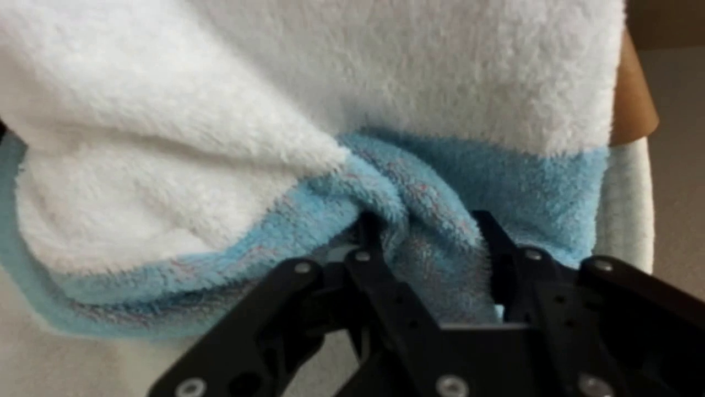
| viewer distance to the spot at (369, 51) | 12cm |
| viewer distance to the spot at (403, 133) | 14cm |
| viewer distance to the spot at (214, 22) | 12cm |
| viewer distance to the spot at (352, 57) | 12cm |
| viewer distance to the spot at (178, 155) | 13cm |
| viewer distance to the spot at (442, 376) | 7cm |
